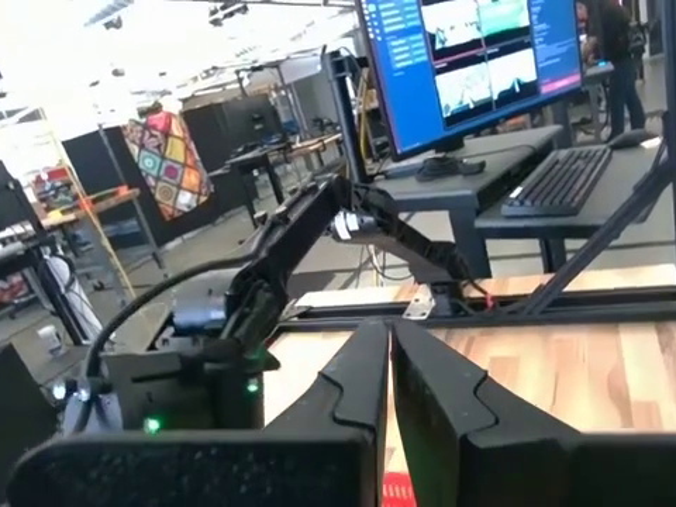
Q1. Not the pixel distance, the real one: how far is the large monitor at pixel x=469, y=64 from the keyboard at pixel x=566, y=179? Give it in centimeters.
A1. Close to 37.5 centimeters.

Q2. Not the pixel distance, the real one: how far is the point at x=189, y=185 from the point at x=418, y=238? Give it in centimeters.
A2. Close to 580.2 centimeters.

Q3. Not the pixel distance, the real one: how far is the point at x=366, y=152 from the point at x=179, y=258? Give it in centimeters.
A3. Close to 421.8 centimeters.

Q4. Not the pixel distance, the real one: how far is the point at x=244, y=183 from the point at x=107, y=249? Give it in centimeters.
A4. Close to 149.5 centimeters.

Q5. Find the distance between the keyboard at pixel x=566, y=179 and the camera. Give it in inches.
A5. Maybe 41.9 inches.

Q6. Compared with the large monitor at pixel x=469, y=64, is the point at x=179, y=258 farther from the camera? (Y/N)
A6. Y

